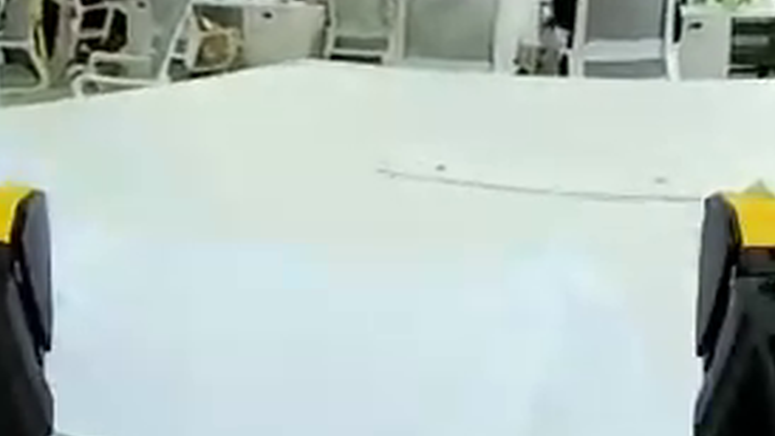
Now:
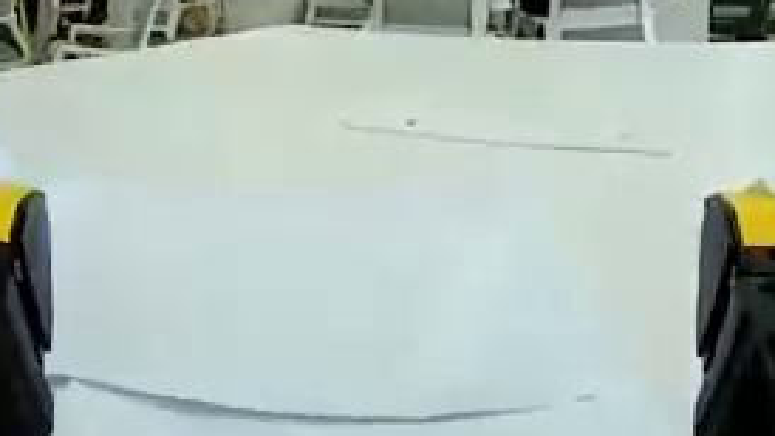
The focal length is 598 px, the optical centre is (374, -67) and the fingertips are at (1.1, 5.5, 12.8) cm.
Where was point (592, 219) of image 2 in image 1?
[622, 270]
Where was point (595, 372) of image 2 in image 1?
out of view
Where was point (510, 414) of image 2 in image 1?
out of view
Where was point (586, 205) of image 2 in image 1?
[617, 255]
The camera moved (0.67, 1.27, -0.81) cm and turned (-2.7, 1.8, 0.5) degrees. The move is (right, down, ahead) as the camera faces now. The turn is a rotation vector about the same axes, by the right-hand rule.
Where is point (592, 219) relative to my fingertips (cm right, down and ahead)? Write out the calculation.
Same point in image 1: (622, 270)
Lens distortion: too large to triangulate
Depth by eye ≈ 31.3 cm
Right of the camera ≈ 13.1 cm
Down from the camera ≈ 17.2 cm
From the fingertips = (right, down, depth) - fingertips = (13.1, 17.2, 31.3) - (1.1, 5.5, 12.8) = (12.0, 11.7, 18.5) cm
If I closed now, would that point be between the fingertips? no
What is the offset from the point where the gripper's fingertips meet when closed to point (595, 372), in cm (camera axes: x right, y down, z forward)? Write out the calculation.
Same point in image 1: out of view, so can't triangulate
Depth by eye ≈ 17.0 cm
Right of the camera ≈ 8.4 cm
Down from the camera ≈ 16.6 cm
From the fingertips = (right, down, depth) - fingertips = (8.4, 16.6, 17.0) - (1.1, 5.5, 12.8) = (7.3, 11.1, 4.2) cm
If I closed now, would that point be between the fingertips? no
